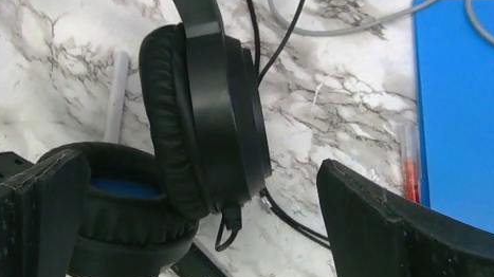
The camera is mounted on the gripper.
to line up with the gripper, the plain blue flat board at 479,105 should go in the frame to the left.
Since the plain blue flat board at 479,105 won't move, the black over-ear headphones at 205,125 must go to the right in the image to meet it.
Pushing the black over-ear headphones at 205,125 to the plain blue flat board at 479,105 moves it, in depth from the camera, farther
